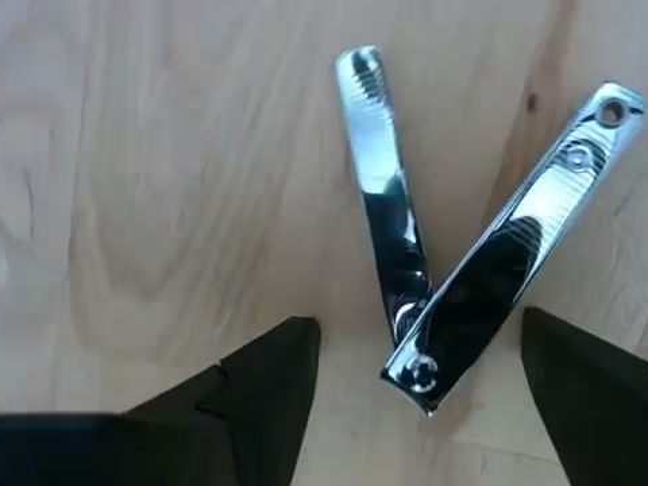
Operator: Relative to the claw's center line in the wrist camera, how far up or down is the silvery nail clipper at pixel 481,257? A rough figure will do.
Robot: Up 2 cm.
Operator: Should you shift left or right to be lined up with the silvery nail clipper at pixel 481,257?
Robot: Right.
